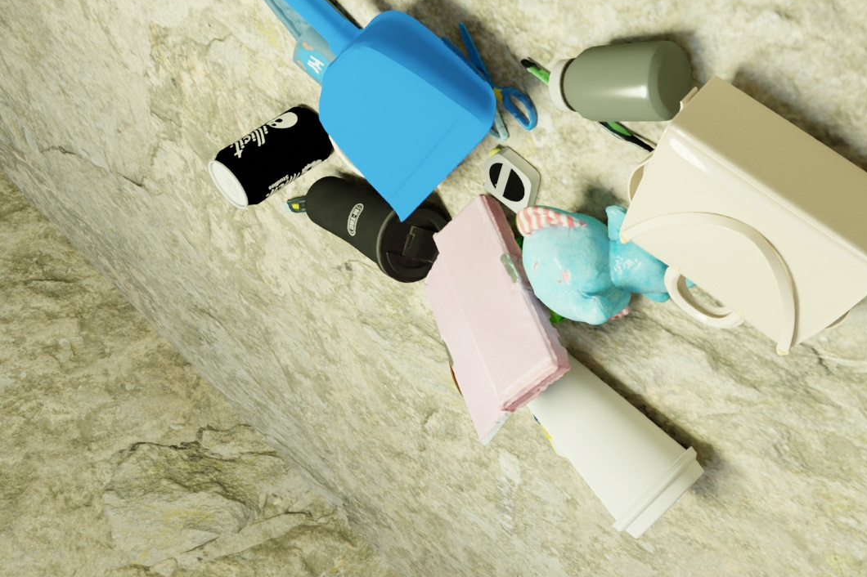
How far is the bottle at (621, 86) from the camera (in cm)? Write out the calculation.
Opposite edges: (548, 83), (693, 82)
Real span parallel to the image plane ≈ 11.5 cm
Apparent span = √((693 - 548)² + (83 - 82)²) = 145 px
Focal length ≈ 750 px
Depth = focal length · real span / apparent span = 750 · 11.5 / 145 = 59.5 cm
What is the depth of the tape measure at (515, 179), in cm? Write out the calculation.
Opposite edges: (485, 161), (536, 200)
Real span parallel to the image plane ≈ 6.8 cm
Apparent span = √((536 - 485)² + (200 - 161)²) = 64 px
Depth = focal length · real span / apparent span = 750 · 6.8 / 64 = 79.7 cm
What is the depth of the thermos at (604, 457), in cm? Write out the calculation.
Opposite edges: (550, 385), (671, 505)
Real span parallel to the image plane ≈ 20.6 cm
Apparent span = √((671 - 550)² + (505 - 385)²) = 170 px
Depth = focal length · real span / apparent span = 750 · 20.6 / 170 = 90.9 cm
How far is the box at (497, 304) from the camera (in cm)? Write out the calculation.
Opposite edges: (445, 226), (526, 405)
Real span parallel to the image plane ≈ 21.7 cm
Apparent span = √((526 - 445)² + (405 - 226)²) = 196 px
Depth = focal length · real span / apparent span = 750 · 21.7 / 196 = 83.0 cm
